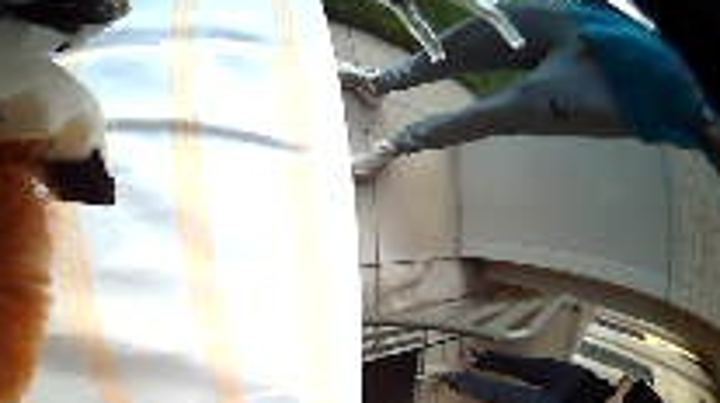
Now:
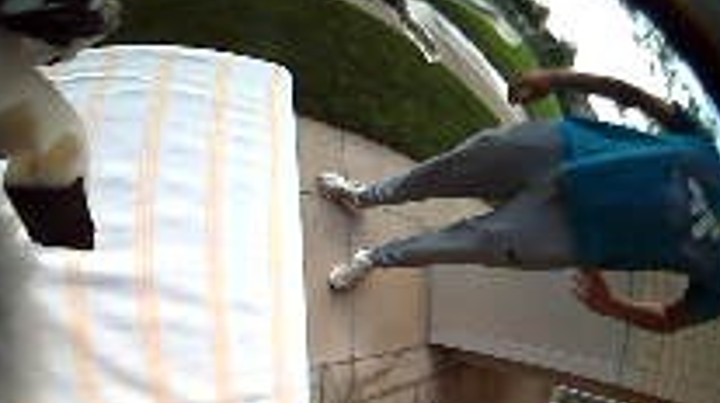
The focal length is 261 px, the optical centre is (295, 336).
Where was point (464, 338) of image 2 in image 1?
[497, 247]
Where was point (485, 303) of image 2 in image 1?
[520, 206]
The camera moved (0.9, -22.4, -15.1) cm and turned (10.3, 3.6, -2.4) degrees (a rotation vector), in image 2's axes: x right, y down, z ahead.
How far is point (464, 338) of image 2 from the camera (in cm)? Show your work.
Match in image 1: (497, 247)
Lens distortion: too large to triangulate
Depth ≈ 136.9 cm
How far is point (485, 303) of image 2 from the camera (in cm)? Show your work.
Match in image 1: (520, 206)
Lens distortion: too large to triangulate
Depth ≈ 122.6 cm
